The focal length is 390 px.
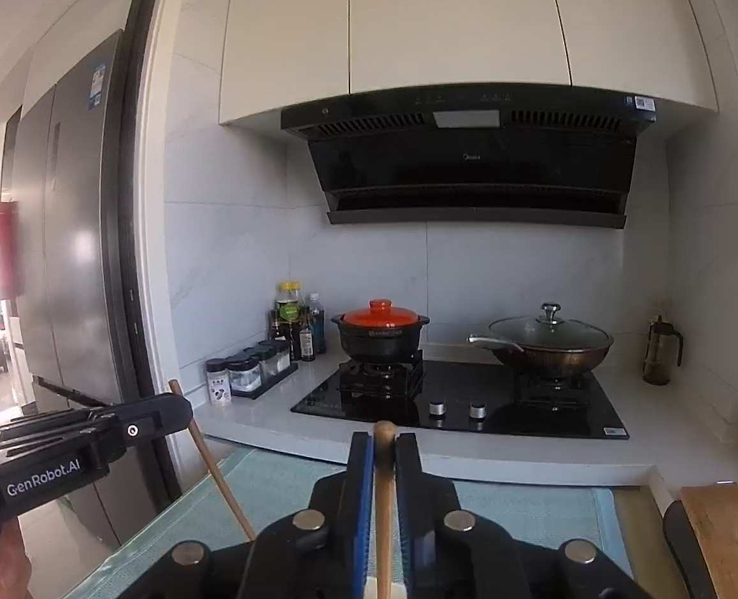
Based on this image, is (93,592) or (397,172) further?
(397,172)

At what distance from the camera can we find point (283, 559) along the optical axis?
0.197 feet

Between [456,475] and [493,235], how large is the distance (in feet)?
2.396

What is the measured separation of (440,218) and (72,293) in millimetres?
1084

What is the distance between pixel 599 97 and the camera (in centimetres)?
64.9

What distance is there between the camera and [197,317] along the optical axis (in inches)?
35.55

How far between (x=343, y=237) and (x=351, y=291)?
17.8 centimetres

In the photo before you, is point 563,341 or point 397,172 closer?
point 563,341

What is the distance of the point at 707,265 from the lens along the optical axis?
69.1cm

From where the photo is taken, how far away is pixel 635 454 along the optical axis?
56.2 centimetres

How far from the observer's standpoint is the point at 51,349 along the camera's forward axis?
98.8 centimetres

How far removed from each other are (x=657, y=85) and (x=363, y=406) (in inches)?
39.64

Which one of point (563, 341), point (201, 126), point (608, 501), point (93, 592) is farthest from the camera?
point (201, 126)

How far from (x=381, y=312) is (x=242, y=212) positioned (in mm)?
499

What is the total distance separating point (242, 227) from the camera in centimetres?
107.7

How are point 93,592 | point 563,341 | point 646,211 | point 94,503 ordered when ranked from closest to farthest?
point 93,592 → point 563,341 → point 646,211 → point 94,503

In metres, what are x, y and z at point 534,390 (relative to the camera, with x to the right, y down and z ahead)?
(0.375, 0.201, 0.814)

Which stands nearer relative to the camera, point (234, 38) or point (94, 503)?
point (234, 38)

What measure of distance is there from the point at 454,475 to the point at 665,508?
15.47 inches

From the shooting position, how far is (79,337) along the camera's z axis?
897 millimetres

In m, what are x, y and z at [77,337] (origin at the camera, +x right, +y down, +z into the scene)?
(-0.848, 0.084, 0.901)

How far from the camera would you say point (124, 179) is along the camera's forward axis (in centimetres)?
71.3

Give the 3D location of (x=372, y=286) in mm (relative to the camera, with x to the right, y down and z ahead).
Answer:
(10, -41, 1263)
